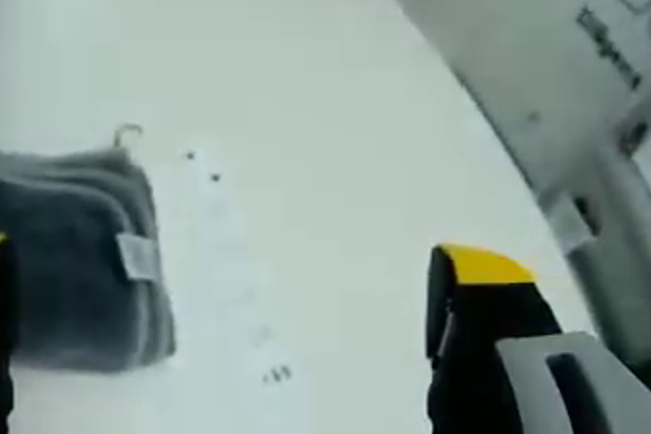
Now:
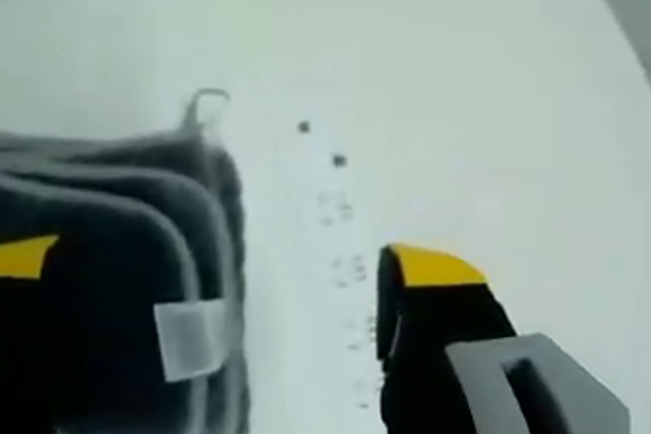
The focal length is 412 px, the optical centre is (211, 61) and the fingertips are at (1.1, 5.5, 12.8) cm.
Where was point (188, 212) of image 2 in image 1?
[129, 198]
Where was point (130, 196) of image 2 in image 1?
[89, 186]
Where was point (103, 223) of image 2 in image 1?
[73, 200]
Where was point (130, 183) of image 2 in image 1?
[85, 178]
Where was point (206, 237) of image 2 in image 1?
[141, 216]
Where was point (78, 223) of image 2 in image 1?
[57, 200]
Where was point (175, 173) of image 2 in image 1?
[115, 174]
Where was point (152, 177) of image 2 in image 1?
[99, 175]
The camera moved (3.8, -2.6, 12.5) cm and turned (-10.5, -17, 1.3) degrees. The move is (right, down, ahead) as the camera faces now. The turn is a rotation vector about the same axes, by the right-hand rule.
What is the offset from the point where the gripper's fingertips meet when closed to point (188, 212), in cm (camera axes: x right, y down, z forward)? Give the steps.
Same point in image 1: (129, 198)
Lens distortion: small
Corrected for the turn = (129, 198) rotated by (10.5, 17, -1.3) degrees = (256, 117)
Shift in y = 117 - 212 = -95 px
Pixels from centre = 117 - 61 = 56 px
Depth = (focal length * move down - pixels from centre * move ahead) / shift = (412 * (-2.6) - 56 * 12.5) / (-95) = (-1071.2 - 700) / (-95) = -1771.2 / (-95) = 18.6 cm
Right of the camera ≈ -1.1 cm
Down from the camera ≈ 7.2 cm
From the fingertips = (right, down, depth) - fingertips = (-1.1, 7.2, 18.6) - (1.1, 5.5, 12.8) = (-2.2, 1.7, 5.8) cm
Is that point where the fingertips would close? no
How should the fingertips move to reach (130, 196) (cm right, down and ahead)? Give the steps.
Same point in image 1: (89, 186)
Lens distortion: small
Corrected for the turn = (89, 186) rotated by (10.5, 17, -1.3) degrees = (219, 104)
Shift in y = 104 - 196 = -92 px
Pixels from centre = 104 - 61 = 43 px
Depth = (focal length * move down - pixels from centre * move ahead) / shift = (412 * (-2.6) - 43 * 12.5) / (-92) = (-1071.2 - 537.5) / (-92) = -1608.7 / (-92) = 17.5 cm
Right of the camera ≈ -3.6 cm
Down from the camera ≈ 6.1 cm
From the fingertips = (right, down, depth) - fingertips = (-3.6, 6.1, 17.5) - (1.1, 5.5, 12.8) = (-4.7, 0.6, 4.7) cm
Is that point where the fingertips would close? no
